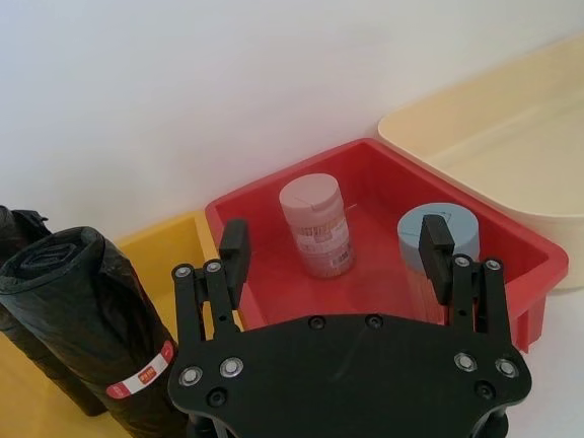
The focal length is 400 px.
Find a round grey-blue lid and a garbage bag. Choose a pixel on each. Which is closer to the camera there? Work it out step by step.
Round grey-blue lid: pixel (460, 219), depth ≈ 25.5 cm
Garbage bag: pixel (71, 286), depth ≈ 16.4 cm
Compare the depths: 16.4 < 25.5
Closer: garbage bag
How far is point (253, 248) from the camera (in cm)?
40.9
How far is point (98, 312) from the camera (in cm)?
17.3
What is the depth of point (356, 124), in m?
0.444
